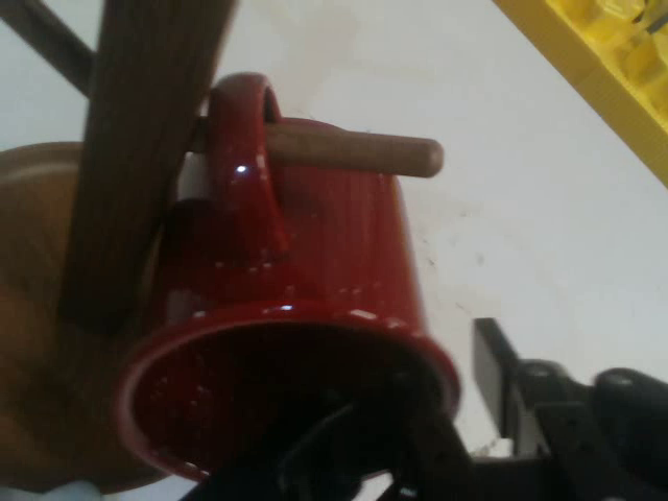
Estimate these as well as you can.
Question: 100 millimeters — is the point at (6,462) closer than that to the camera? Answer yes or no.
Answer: No.

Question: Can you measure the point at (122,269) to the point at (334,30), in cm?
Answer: Best guess: 27.5 centimeters.

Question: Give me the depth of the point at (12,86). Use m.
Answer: Looks like 0.298 meters.

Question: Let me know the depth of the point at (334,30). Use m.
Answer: I'd say 0.421 meters.

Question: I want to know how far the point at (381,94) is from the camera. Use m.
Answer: Around 0.411 meters.

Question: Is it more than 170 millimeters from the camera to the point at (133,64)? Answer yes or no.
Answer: No.

